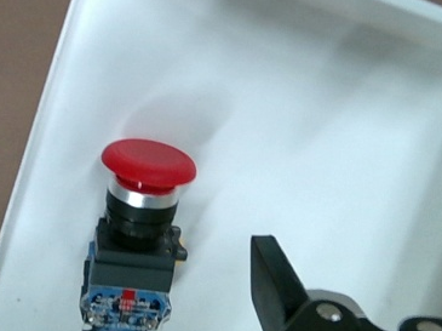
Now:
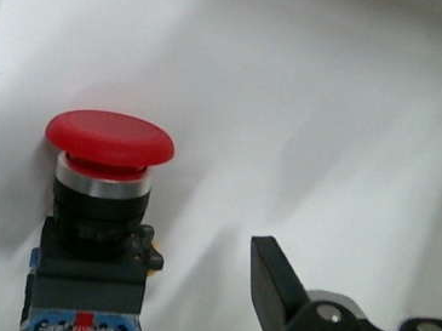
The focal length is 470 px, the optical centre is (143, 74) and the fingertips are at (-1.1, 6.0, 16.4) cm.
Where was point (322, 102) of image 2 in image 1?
[318, 130]
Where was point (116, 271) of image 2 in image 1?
[151, 260]
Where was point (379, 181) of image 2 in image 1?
[367, 188]
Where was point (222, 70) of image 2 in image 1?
[237, 107]
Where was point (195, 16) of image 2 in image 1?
[217, 67]
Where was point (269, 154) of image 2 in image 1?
[274, 170]
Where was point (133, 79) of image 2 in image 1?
[169, 115]
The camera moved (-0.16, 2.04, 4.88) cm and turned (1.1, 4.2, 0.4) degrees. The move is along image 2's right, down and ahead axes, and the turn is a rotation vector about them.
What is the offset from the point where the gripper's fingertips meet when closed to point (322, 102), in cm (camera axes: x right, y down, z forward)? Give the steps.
Same point in image 1: (318, 130)
Lens distortion: small
Corrected for the turn = (318, 130) rotated by (-1.1, -4.2, -0.4) degrees = (281, 137)
Parallax in x = 281 − 322 = -41 px
Pixels from centre = 281 − 143 = 138 px
Depth = (focal length × move right − pixels from centre × move ahead) / parallax = (470 × (-0.16) − 138 × 4.88) / (-41) = (-75.2 − 673.44) / (-41) = -748.64 / (-41) = 18.3 cm
Right of the camera = (x − centre x) × depth / focal length = (322 − 143) × 18.3 / 470 = 7.0 cm
Down from the camera = (y − centre y) × depth / focal length = (102 − 74) × 18.3 / 470 = 1.1 cm
Offset = (right, down, depth) − fingertips = (7.0, 1.1, 18.3) − (-1.1, 6.0, 16.4) = (8.1, -4.9, 1.9) cm
Between the fingers? no
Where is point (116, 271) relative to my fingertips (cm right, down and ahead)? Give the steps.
Same point in image 1: (151, 260)
Lens distortion: small
Corrected for the turn = (151, 260) rotated by (-1.1, -4.2, -0.4) degrees = (118, 271)
Parallax in x = 118 − 116 = 2 px, too small to triangulate
Depth by eye ≈ 13.3 cm
Right of the camera = (x − centre x) × depth / focal length = (116 − 143) × 13.3 / 470 = -0.8 cm
Down from the camera = (y − centre y) × depth / focal length = (271 − 74) × 13.3 / 470 = 5.6 cm
Offset = (right, down, depth) − fingertips = (-0.8, 5.6, 13.3) − (-1.1, 6.0, 16.4) = (0.3, -0.4, -3.1) cm
Between the fingers? maybe
